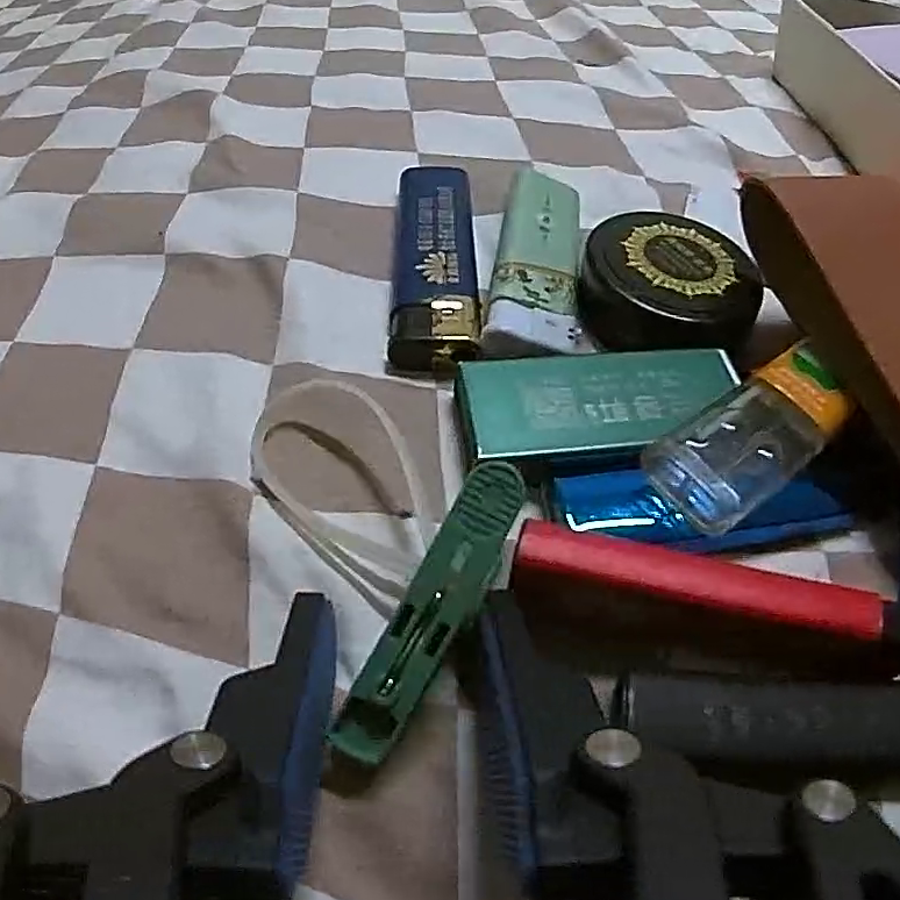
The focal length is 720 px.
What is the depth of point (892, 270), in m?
0.13
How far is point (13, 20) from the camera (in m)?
0.41
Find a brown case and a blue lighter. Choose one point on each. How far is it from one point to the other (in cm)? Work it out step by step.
Brown case: at (847, 252), depth ~ 13.7 cm
Blue lighter: at (434, 331), depth ~ 16.4 cm
Offset across the image ~ 9.6 cm
Depth offset = 16.4 - 13.7 = 2.7 cm
Total distance = sqrt(offset across the image**2 + depth offset**2) = sqrt(9.6**2 + 2.7**2) = 10.0 cm
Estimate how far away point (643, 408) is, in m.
0.14
